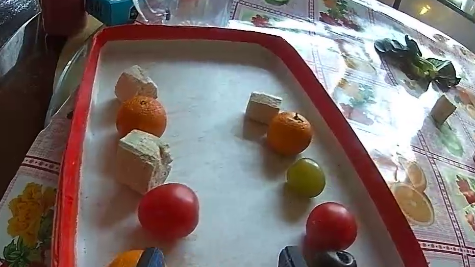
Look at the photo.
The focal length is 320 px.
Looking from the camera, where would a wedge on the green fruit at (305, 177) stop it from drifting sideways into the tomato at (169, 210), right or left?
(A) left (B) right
(A) left
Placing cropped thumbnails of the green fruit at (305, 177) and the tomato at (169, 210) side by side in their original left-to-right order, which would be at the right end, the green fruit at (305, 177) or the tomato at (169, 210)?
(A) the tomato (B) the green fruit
(B) the green fruit
